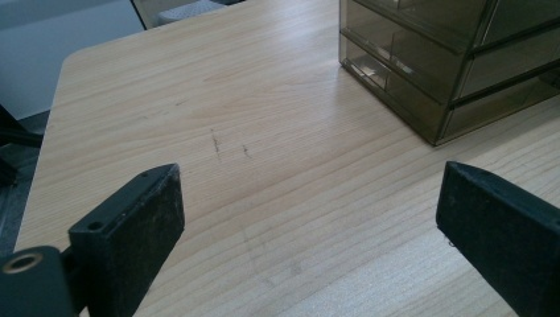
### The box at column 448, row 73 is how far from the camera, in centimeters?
The camera is 16.3 centimeters from the box at column 448, row 73.

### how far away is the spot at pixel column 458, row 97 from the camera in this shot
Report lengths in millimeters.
Looks like 171 millimeters.

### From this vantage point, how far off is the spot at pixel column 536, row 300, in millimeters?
The spot at pixel column 536, row 300 sits about 63 millimeters away.

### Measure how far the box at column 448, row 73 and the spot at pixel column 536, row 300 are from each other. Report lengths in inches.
~5.3 inches

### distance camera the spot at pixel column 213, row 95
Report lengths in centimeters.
It's about 27.8 centimeters away.

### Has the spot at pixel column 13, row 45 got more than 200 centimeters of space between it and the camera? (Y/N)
N

